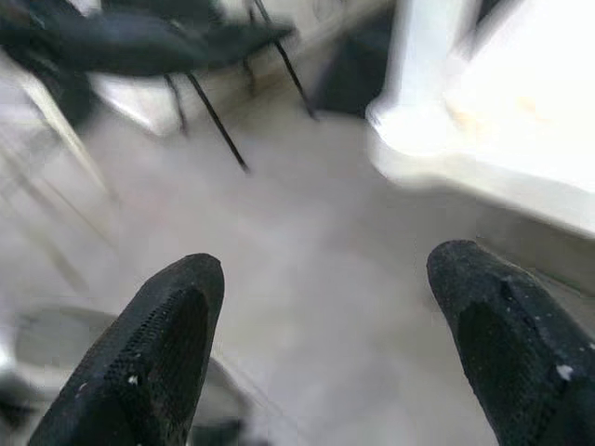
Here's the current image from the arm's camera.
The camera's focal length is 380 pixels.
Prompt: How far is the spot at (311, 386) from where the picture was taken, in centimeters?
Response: The spot at (311, 386) sits about 83.0cm away.

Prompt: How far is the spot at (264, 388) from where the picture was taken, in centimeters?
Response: The spot at (264, 388) sits about 83.5cm away.

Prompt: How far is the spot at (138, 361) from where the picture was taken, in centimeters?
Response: The spot at (138, 361) sits about 6.1cm away.

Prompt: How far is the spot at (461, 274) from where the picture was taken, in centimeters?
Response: The spot at (461, 274) sits about 8.7cm away.

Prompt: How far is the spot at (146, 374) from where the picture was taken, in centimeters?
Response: The spot at (146, 374) sits about 6.2cm away.

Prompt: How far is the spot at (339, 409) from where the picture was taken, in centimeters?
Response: The spot at (339, 409) sits about 80.7cm away.

